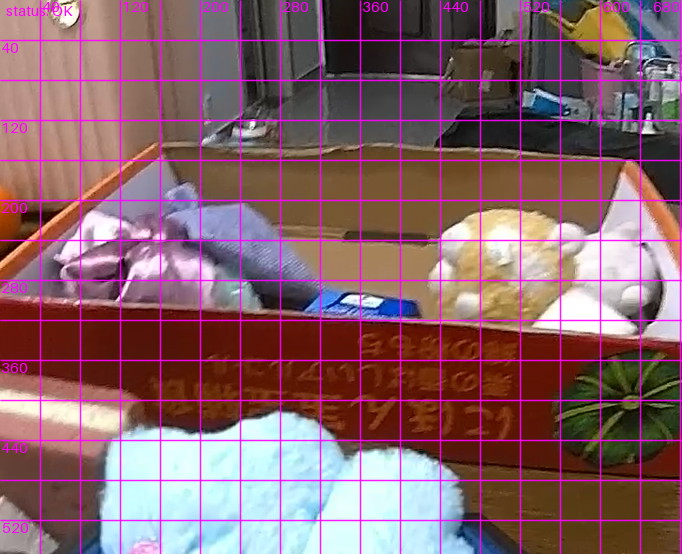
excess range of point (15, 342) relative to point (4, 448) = 8.8 centimeters
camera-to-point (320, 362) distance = 26.7 centimeters
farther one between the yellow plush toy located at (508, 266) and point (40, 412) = The yellow plush toy located at (508, 266)
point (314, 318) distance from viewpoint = 25.6 centimeters
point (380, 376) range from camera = 26.5 centimeters
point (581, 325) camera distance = 26.6 centimeters
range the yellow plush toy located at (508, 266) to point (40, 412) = 18.4 centimeters
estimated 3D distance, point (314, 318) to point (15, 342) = 14.3 centimeters
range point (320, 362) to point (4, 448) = 12.1 centimeters
